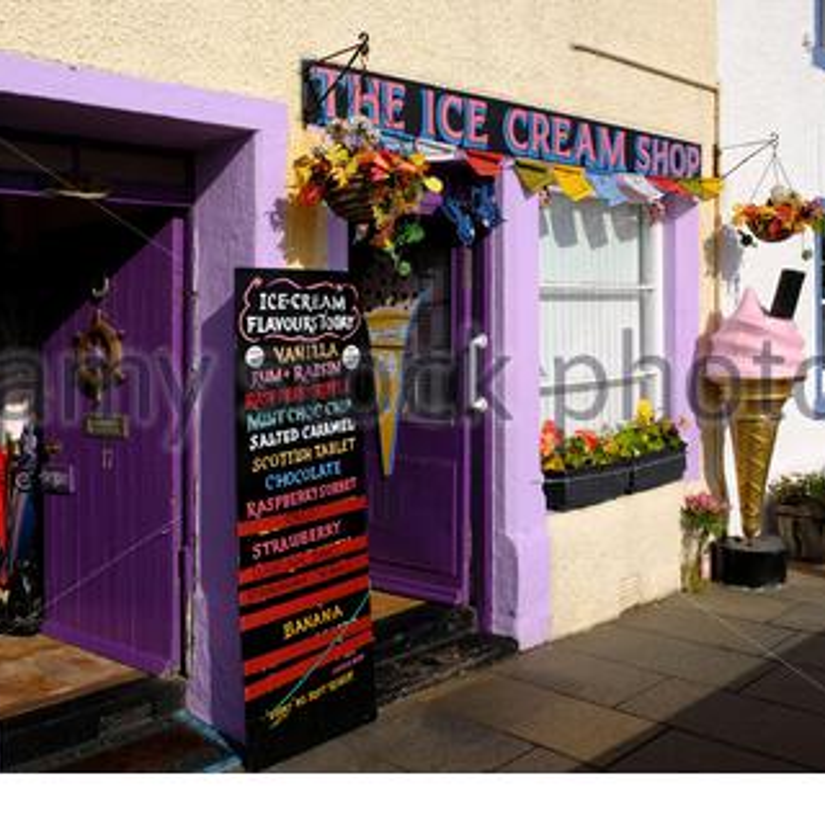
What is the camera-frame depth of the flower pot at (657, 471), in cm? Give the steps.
Opposite edges: (628, 478), (686, 462)
Real size across the line of sight: about 40.5 cm
Apparent size = sqrt((686 - 628)^2 + (478 - 462)^2) = 60 px
Focal length: about 1080 px
Depth = focal length * real size / apparent size = 1080 * 40.5 / 60 = 729.0 cm
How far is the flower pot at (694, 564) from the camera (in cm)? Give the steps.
Opposite edges: (693, 536), (692, 592)
Real size across the line of sight: about 39.2 cm
Apparent size = sqrt((693 - 692)^2 + (592 - 536)^2) = 56 px
Depth = focal length * real size / apparent size = 1080 * 39.2 / 56 = 756.0 cm
